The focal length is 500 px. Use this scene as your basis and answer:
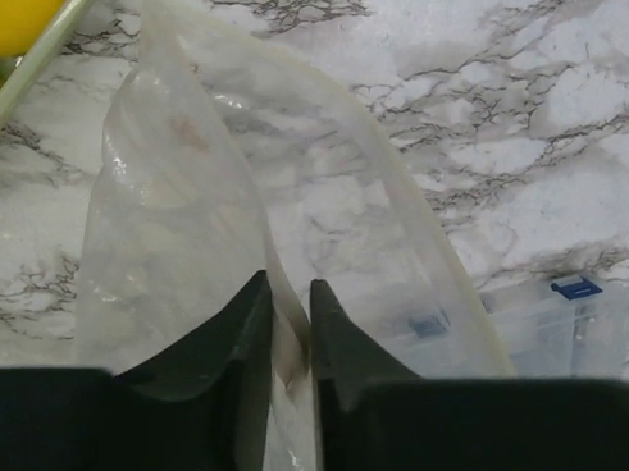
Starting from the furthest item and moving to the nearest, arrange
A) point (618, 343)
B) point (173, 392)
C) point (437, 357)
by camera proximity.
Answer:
point (618, 343) > point (437, 357) > point (173, 392)

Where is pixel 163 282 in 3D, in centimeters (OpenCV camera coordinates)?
(-9.8, 3.0, 32.4)

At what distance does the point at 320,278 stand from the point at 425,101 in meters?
0.139

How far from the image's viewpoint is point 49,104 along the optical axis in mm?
275

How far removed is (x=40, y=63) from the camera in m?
0.195

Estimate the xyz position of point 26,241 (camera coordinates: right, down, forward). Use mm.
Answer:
(-174, 3, 299)

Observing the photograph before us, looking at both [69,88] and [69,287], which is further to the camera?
[69,287]

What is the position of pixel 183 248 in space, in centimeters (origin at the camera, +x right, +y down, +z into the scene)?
(-8.3, 0.9, 31.9)

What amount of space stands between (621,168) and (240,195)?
29.3 cm

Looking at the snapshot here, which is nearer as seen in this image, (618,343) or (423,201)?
(423,201)

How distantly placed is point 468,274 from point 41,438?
38.0 centimetres

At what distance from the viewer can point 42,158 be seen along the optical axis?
28.4 centimetres

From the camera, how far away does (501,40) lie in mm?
323

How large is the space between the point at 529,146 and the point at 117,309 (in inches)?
12.02

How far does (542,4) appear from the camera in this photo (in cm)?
32.1

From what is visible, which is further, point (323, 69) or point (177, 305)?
point (177, 305)

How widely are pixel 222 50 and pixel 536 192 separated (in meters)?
0.247

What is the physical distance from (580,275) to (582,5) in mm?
209

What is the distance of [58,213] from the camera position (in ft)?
0.977

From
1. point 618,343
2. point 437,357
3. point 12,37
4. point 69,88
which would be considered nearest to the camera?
point 12,37

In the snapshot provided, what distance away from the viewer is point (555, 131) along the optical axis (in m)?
0.358

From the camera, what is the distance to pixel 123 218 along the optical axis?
304mm

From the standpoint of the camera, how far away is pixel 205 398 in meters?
0.061
